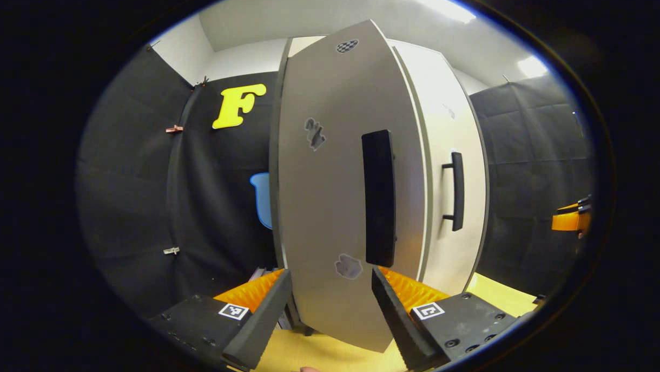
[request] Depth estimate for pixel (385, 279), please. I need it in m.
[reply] 0.109
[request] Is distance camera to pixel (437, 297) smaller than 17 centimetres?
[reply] Yes
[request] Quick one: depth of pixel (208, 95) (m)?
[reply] 0.715
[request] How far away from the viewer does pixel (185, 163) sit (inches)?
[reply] 25.8
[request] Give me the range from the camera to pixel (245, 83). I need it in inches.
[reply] 30.6
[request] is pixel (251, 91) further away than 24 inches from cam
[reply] Yes
